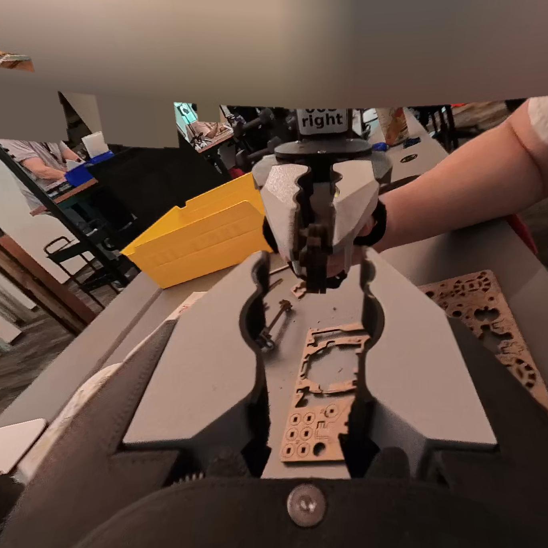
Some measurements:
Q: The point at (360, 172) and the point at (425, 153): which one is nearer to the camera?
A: point at (360, 172)
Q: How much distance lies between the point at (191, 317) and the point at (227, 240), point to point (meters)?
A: 0.473
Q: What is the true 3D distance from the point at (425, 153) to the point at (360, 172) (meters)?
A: 0.519
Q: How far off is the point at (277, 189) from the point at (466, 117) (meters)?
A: 3.349
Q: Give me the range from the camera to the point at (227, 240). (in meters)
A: 0.564
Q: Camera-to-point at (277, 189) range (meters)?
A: 0.179
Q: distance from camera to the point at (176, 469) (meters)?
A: 0.062
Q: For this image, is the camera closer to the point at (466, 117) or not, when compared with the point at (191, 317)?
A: No
